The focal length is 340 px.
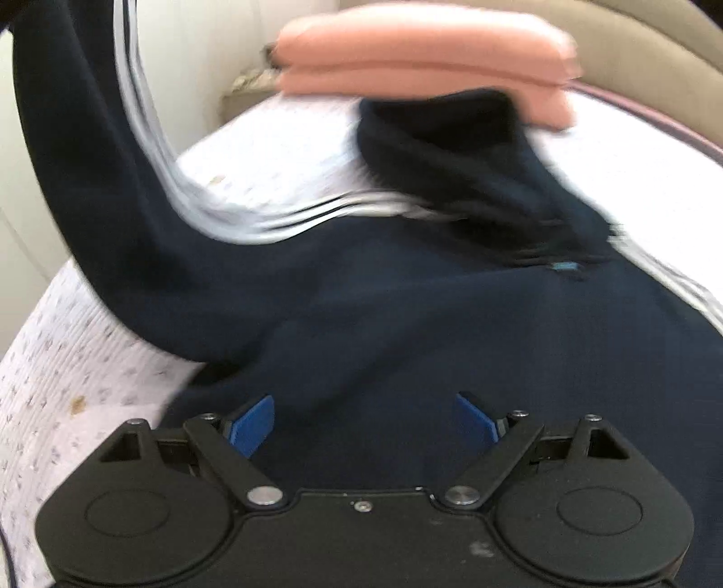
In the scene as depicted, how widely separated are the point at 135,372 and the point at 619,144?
0.917 m

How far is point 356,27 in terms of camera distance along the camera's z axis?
18.64 inches

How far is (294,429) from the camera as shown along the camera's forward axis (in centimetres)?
21.6

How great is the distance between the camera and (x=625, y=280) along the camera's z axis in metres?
0.268

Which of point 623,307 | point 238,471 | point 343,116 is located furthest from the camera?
point 343,116

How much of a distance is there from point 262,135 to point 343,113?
0.160 meters

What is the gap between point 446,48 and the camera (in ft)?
1.474

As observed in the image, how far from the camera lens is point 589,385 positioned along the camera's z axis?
0.736ft

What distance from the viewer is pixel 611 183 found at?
1.336 ft

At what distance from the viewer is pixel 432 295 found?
10.13 inches

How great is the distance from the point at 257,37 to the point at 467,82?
1.308 m

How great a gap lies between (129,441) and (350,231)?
10.91 inches

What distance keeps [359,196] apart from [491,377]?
0.817ft

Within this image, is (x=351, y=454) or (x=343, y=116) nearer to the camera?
(x=351, y=454)

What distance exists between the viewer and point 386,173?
0.347 m

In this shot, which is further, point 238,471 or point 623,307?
point 623,307

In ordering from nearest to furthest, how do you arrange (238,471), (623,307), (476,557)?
(476,557) < (238,471) < (623,307)

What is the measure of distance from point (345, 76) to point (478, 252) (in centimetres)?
52.2

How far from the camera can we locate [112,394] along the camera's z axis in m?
0.251

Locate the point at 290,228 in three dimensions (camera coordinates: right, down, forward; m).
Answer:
(-0.081, -0.096, 0.346)

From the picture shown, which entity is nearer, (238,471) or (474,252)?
(238,471)

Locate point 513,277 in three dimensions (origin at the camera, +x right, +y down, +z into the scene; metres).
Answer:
(0.123, -0.033, 0.262)

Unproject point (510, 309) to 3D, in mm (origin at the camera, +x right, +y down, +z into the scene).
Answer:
(114, -7, 251)
